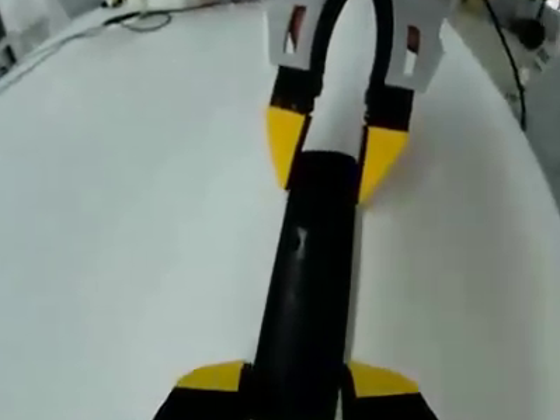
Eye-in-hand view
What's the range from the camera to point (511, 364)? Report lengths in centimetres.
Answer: 11.4 centimetres
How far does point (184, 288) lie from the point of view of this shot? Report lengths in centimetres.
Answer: 15.7 centimetres
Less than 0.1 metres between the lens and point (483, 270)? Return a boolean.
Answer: false
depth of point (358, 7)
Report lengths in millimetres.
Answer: 462 millimetres
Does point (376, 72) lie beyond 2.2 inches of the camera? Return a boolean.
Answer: true
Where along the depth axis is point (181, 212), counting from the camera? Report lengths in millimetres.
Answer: 187 millimetres
